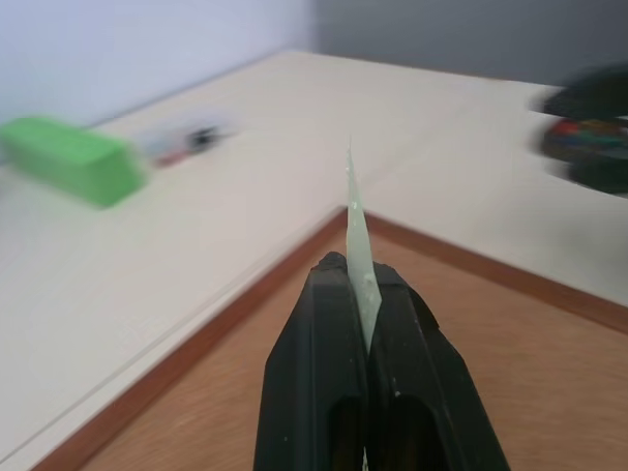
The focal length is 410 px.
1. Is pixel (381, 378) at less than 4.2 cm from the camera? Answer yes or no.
No
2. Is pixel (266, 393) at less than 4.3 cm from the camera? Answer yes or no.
No
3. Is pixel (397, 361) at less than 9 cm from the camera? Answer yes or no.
Yes
